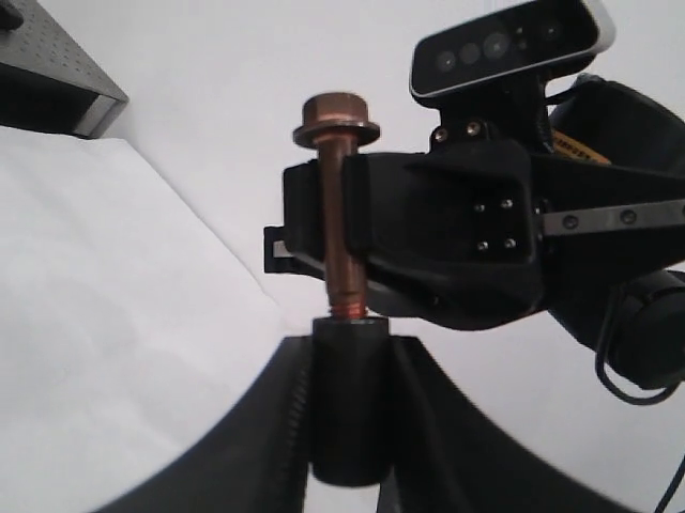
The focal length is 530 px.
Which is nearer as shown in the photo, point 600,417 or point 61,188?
point 61,188

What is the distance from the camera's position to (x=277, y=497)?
0.06 m

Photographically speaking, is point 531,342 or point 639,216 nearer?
point 639,216

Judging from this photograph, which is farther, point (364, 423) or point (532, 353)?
point (532, 353)

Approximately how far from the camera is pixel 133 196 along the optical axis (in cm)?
70.8

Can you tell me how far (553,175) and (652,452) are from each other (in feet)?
2.32

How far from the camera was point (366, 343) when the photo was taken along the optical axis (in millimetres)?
105

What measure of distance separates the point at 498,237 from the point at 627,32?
0.62 metres

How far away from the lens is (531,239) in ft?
0.51

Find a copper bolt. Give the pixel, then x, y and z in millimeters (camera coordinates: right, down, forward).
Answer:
(336, 204), at (-1, -6, 117)

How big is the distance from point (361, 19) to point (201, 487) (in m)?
0.73

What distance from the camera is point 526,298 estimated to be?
0.16 m

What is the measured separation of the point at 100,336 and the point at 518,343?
0.53 metres

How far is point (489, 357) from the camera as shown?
29.07 inches

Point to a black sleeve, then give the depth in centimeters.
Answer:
(350, 410), 10.1 centimeters

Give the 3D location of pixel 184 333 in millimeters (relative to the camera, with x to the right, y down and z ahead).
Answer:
(-166, 105, 555)

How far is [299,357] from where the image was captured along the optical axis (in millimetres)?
102

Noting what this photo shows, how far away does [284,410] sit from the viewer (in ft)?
0.28

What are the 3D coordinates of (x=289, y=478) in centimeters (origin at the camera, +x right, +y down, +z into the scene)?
(-0.8, 3.6, 7.9)
